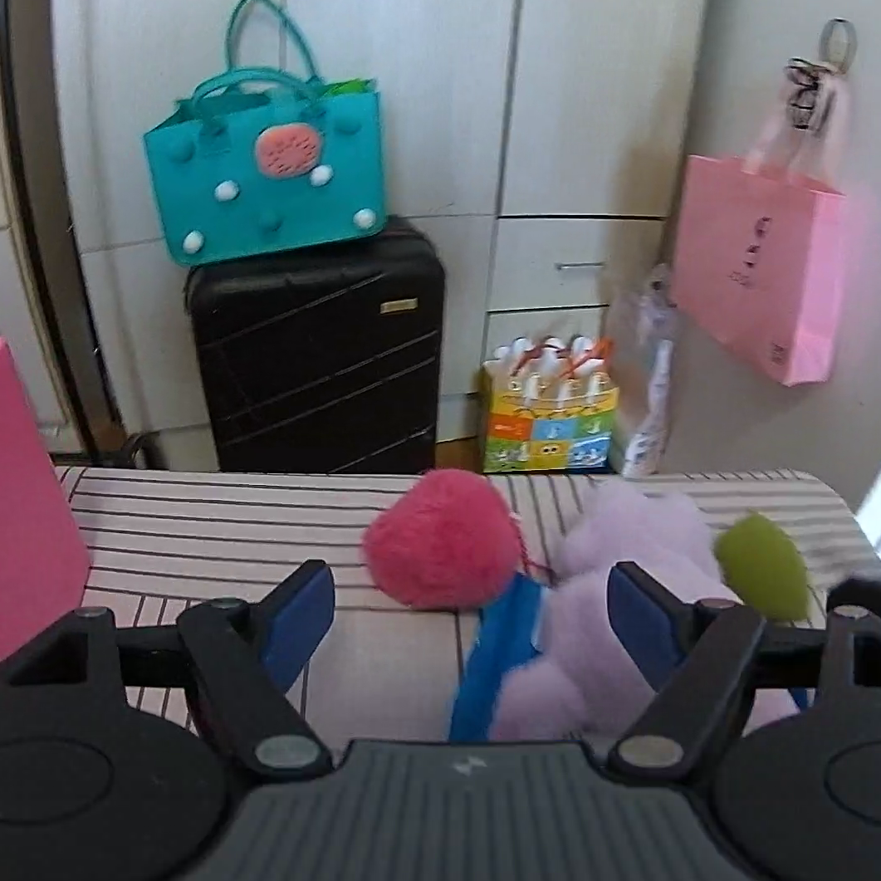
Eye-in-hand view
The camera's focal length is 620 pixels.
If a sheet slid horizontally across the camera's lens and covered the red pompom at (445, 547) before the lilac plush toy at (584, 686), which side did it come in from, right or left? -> left
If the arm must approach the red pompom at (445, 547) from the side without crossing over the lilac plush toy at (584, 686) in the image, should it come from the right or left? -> left
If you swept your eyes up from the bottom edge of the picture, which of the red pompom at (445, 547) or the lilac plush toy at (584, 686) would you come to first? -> the lilac plush toy
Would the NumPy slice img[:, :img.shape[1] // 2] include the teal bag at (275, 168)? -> yes
